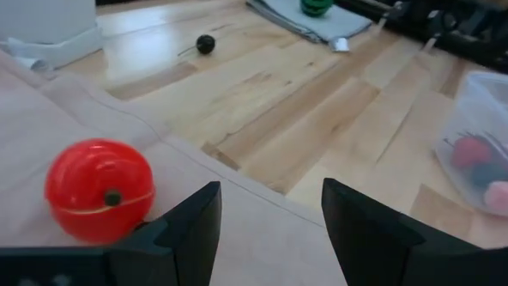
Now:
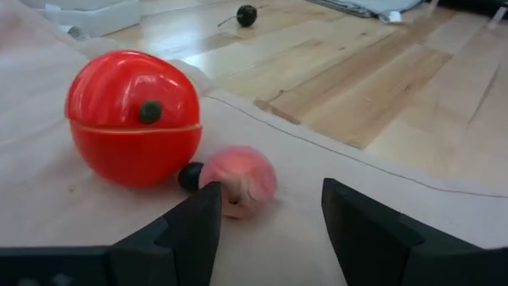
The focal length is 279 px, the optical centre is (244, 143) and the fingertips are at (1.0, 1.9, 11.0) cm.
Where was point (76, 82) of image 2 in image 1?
[52, 170]
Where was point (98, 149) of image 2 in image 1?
[71, 222]
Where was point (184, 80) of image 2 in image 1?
[138, 157]
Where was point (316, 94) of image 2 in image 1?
[257, 137]
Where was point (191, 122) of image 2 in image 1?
[144, 192]
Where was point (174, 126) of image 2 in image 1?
[130, 199]
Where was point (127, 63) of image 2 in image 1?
[92, 155]
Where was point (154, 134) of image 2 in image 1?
[115, 207]
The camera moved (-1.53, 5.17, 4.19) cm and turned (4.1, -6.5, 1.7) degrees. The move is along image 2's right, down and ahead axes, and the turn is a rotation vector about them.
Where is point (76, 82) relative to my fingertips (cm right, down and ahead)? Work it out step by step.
In image 1: (52, 170)
Lens distortion: small
Corrected for the turn = (52, 170) rotated by (-4.1, 6.5, -1.7) degrees = (95, 193)
Shift in y = 193 - 82 = 111 px
Pixels from centre = 193 - 143 = 50 px
Depth = (focal length × move down - pixels from centre × move ahead) / shift = (279 × 5.17 - 50 × 4.19) / 111 = (1442.43 - 209.5) / 111 = 1232.93 / 111 = 11.1 cm
Right of the camera = (x - centre x) × depth / focal length = (76 - 244) × 11.1 / 279 = -6.7 cm
Down from the camera = (y - centre y) × depth / focal length = (82 - 143) × 11.1 / 279 = -2.4 cm
From the fingertips = (right, down, depth) - fingertips = (-6.7, -2.4, 11.1) - (1.0, 1.9, 11.0) = (-7.7, -4.3, 0.1) cm
Between the fingers? no
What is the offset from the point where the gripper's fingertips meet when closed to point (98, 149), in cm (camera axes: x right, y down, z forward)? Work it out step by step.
In image 1: (71, 222)
Lens distortion: small
Corrected for the turn = (71, 222) rotated by (-4.1, 6.5, -1.7) degrees = (111, 243)
Shift in y = 243 - 149 = 94 px
Pixels from centre = 243 - 143 = 100 px
Depth = (focal length × move down - pixels from centre × move ahead) / shift = (279 × 5.17 - 100 × 4.19) / 94 = (1442.43 - 419) / 94 = 1023.43 / 94 = 10.9 cm
Right of the camera = (x - centre x) × depth / focal length = (98 - 244) × 10.9 / 279 = -5.7 cm
Down from the camera = (y - centre y) × depth / focal length = (149 - 143) × 10.9 / 279 = 0.2 cm
From the fingertips = (right, down, depth) - fingertips = (-5.7, 0.2, 10.9) - (1.0, 1.9, 11.0) = (-6.7, -1.7, -0.1) cm
Between the fingers? no
